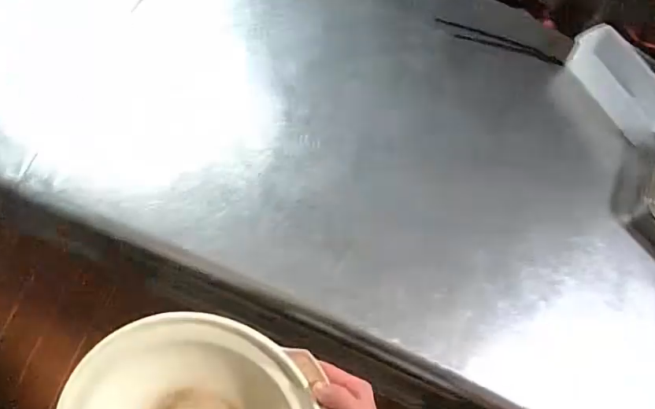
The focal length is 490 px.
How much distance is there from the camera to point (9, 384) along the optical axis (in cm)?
116.7

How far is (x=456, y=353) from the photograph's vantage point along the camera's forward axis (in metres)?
0.641

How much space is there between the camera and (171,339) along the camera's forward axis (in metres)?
0.442

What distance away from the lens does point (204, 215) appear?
0.687 m

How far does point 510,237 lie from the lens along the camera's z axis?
706mm

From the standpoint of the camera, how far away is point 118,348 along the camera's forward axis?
0.419 metres

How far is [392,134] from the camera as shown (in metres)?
0.740
